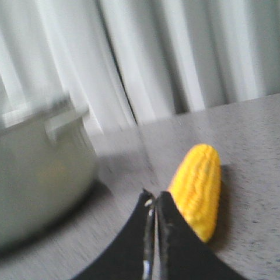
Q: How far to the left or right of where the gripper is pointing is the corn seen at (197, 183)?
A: Best guess: 4.1 centimeters right.
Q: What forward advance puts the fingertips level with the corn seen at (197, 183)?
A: Around 13.2 centimeters to go.
